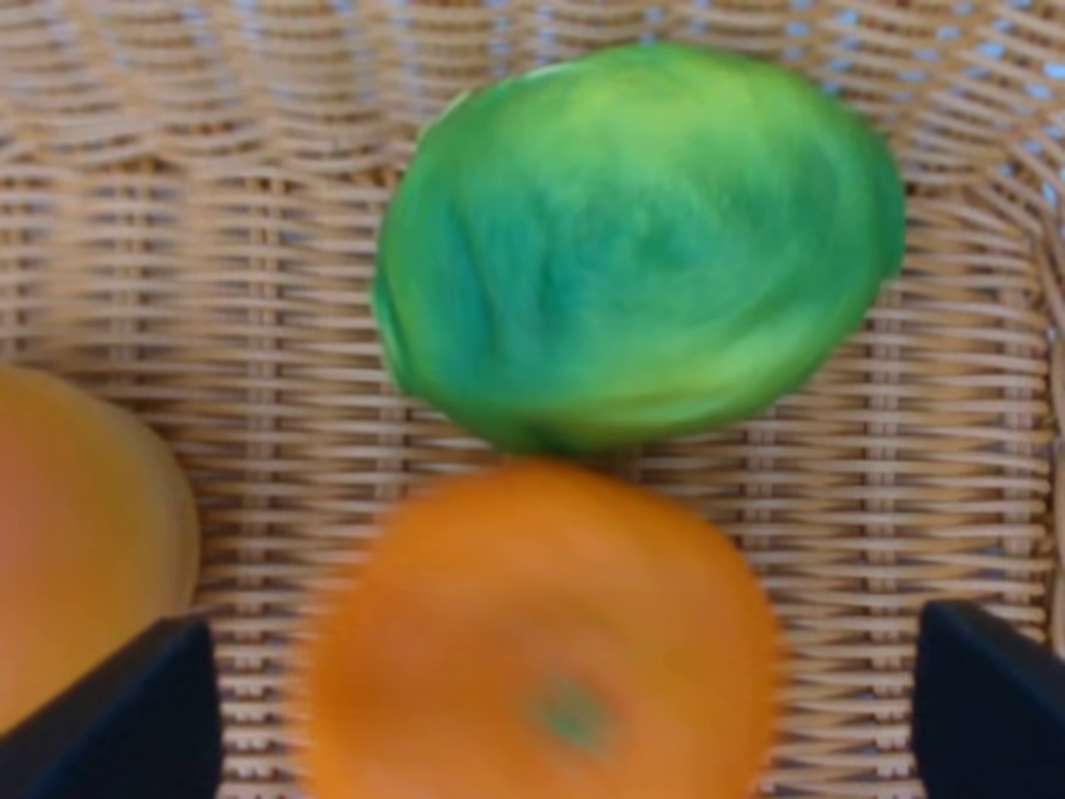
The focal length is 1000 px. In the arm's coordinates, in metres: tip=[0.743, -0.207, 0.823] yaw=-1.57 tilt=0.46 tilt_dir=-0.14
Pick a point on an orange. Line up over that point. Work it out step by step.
Orange: at (544, 633)
Spot straight below the gripper: (553, 634)
Gap right in the image ≈ -0.001 m
Gap up in the image ≈ 0.000 m
Image right, in the arm's axes = (cos(yaw), sin(yaw)) = (cos(-1.57), sin(-1.57)) = (0.001, -1.000)
Image up, in the arm's axes = (-sin(yaw), cos(yaw)) = (1.000, 0.001)
Move = gap right · image right + gap up · image up = -0.001 · (0.001, -1.000) + 0.000 · (1.000, 0.001) = (0.000, 0.001) m
New position = tip + move = (0.743, -0.207) + (0.000, 0.001) = (0.743, -0.206) m
Distance to move = √(0.000² + 0.001²) = 0.001 m
Lined up to begin with (within 0.02 m)? 0.001 < 0.02, so yes
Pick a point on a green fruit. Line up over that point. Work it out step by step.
Green fruit: at (638, 233)
Spot straight below the gripper: (553, 634)
Gap right in the image ≈ 0.012 m
Gap up in the image ≈ 0.056 m
Image right, in the arm's axes = (cos(yaw), sin(yaw)) = (cos(-1.57), sin(-1.57)) = (0.001, -1.000)
Image up, in the arm's axes = (-sin(yaw), cos(yaw)) = (1.000, 0.001)
Move = gap right · image right + gap up · image up = 0.012 · (0.001, -1.000) + 0.056 · (1.000, 0.001) = (0.056, -0.012) m
New position = tip + move = (0.743, -0.207) + (0.056, -0.012) = (0.799, -0.219) m
Distance to move = √(0.056² + (-0.012)²) = 0.057 m
Lined up to begin with (within 0.02 m)? 0.057 ≥ 0.02, so no
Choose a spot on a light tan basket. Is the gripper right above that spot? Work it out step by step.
Light tan basket: at (205, 153)
Spot straight below the gripper: (553, 634)
Gap right in the image ≈ -0.062 m
Gap up in the image ≈ 0.084 m
Image right, in the arm's axes = (cos(yaw), sin(yaw)) = (cos(-1.57), sin(-1.57)) = (0.001, -1.000)
Image up, in the arm's axes = (-sin(yaw), cos(yaw)) = (1.000, 0.001)
Move = gap right · image right + gap up · image up = -0.062 · (0.001, -1.000) + 0.084 · (1.000, 0.001) = (0.084, 0.062) m
New position = tip + move = (0.743, -0.207) + (0.084, 0.062) = (0.827, -0.145) m
Distance to move = √(0.084² + 0.062²) = 0.104 m
Lined up (within 0.02 m)? 0.104 ≥ 0.02, so no
